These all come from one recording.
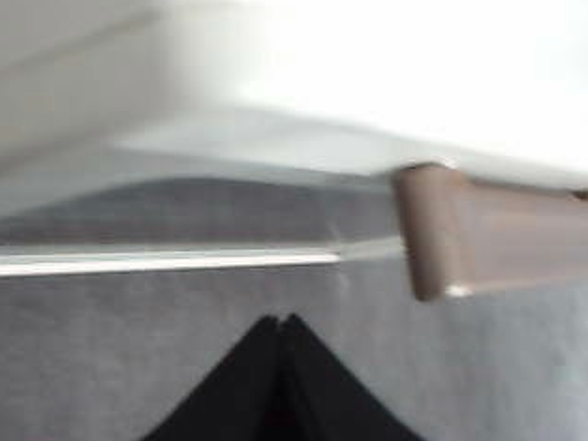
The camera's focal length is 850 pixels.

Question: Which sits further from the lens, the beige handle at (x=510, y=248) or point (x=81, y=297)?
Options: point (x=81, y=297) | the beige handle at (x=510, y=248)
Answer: point (x=81, y=297)

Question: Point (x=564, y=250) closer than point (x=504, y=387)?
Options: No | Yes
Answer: Yes

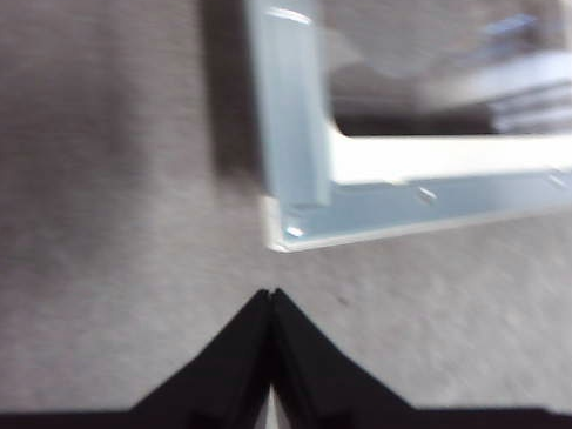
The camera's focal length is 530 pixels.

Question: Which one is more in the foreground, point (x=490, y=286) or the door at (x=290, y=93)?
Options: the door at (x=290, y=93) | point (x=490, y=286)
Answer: the door at (x=290, y=93)

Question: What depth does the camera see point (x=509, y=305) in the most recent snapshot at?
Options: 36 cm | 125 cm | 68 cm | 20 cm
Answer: 36 cm

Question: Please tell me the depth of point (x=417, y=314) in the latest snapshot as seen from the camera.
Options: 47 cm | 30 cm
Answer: 30 cm

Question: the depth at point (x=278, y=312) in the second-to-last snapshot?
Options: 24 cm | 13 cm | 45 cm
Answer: 45 cm

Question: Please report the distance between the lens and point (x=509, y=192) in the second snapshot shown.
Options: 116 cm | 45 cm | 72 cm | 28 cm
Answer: 28 cm

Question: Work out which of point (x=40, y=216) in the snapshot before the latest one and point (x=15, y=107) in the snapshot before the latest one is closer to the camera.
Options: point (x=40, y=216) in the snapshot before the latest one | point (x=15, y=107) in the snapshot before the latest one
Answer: point (x=15, y=107) in the snapshot before the latest one

